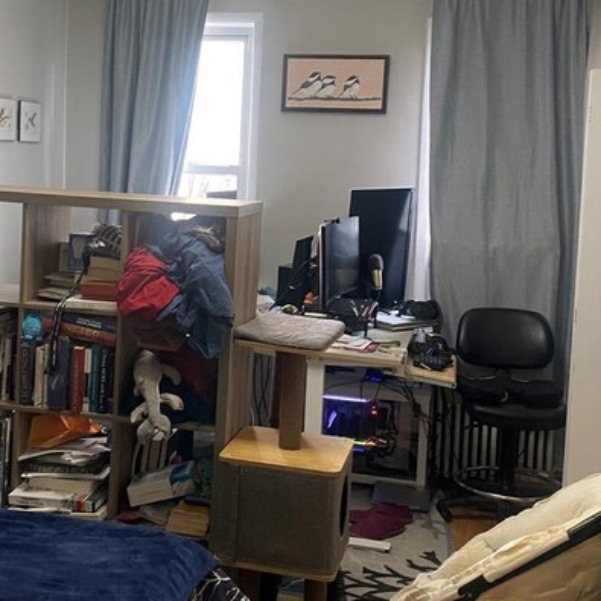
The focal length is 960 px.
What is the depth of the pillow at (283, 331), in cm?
306.1
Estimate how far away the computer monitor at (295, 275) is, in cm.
459.4
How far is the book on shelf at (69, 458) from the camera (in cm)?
323.4
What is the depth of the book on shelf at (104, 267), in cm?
326.4
